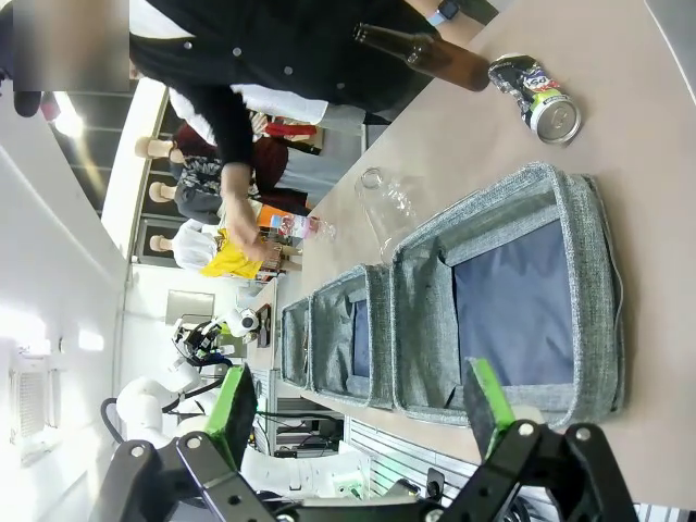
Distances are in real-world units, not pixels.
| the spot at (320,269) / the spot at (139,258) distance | 181.8 inches |
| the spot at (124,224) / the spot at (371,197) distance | 183.9 inches |
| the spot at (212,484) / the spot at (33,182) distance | 125.9 inches |
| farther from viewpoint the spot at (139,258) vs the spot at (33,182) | the spot at (139,258) |
